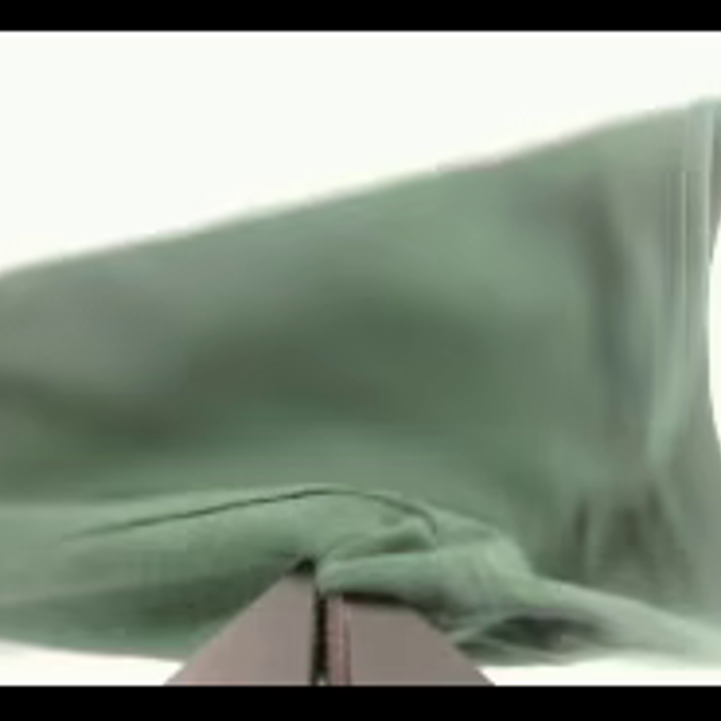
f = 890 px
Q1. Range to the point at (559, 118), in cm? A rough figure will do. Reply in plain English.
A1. The point at (559, 118) appears at a camera distance of 34 cm.

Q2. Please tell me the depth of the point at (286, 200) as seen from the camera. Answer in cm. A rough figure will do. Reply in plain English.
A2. Looking through the camera, the point at (286, 200) is about 36 cm away.

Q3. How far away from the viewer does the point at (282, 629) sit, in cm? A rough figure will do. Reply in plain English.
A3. The distance from the camera to the point at (282, 629) is 15 cm.

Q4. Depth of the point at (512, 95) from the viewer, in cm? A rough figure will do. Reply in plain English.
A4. The camera sees the point at (512, 95) at a depth of 35 cm.

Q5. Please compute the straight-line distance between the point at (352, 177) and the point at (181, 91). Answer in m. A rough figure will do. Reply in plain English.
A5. The point at (352, 177) and the point at (181, 91) sit about 0.09 m from each other.

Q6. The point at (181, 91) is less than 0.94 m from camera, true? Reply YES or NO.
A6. YES

